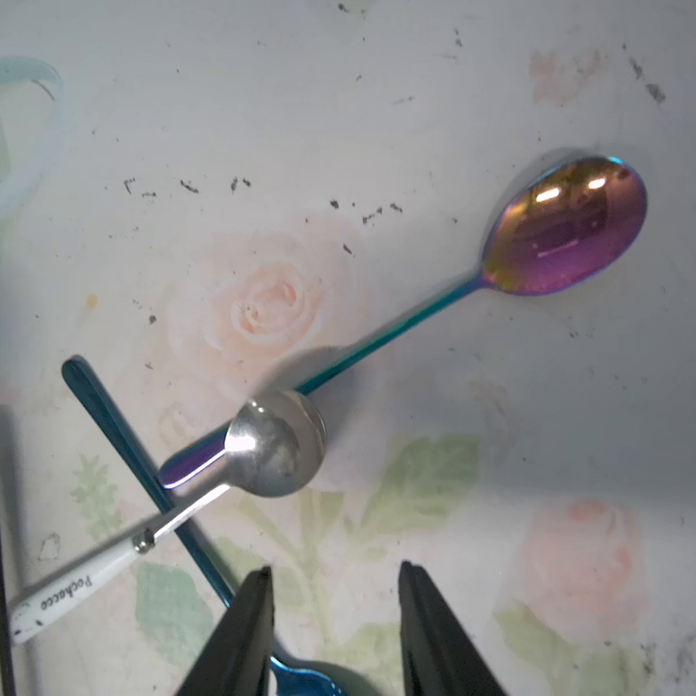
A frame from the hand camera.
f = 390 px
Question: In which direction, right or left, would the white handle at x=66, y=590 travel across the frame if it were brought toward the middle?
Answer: right

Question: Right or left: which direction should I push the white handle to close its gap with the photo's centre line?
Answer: right

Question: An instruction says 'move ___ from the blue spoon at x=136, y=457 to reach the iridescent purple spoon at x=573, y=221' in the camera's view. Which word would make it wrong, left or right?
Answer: left

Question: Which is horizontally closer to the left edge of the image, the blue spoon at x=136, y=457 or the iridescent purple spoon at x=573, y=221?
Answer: the blue spoon

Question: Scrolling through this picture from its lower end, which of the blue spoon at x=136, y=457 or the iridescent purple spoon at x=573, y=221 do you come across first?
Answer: the blue spoon

